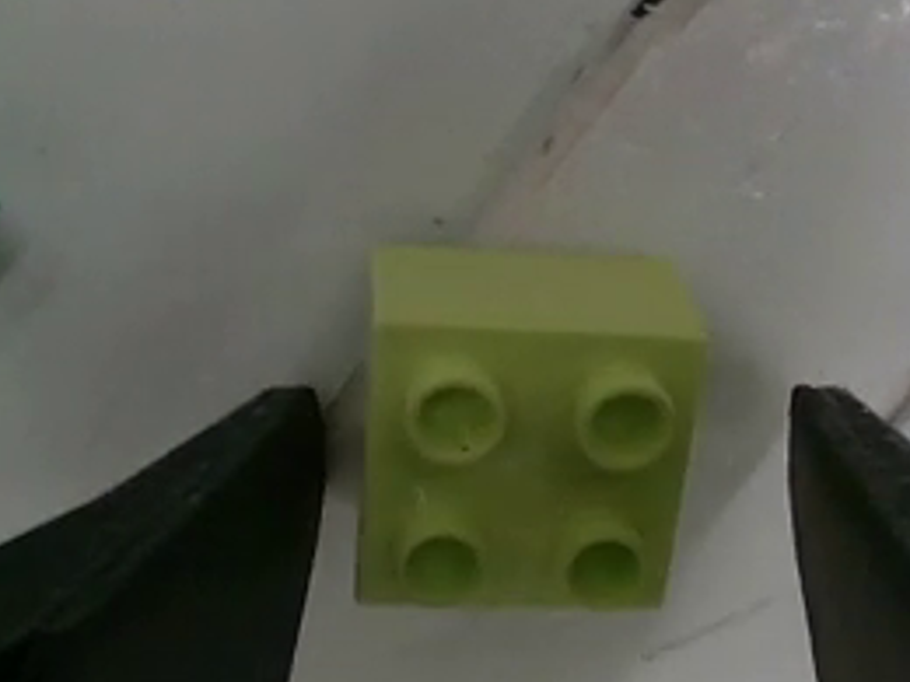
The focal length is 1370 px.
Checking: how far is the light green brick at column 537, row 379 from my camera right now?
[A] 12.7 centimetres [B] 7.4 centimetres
A
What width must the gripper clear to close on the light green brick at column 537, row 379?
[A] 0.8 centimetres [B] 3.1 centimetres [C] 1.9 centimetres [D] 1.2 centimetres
B
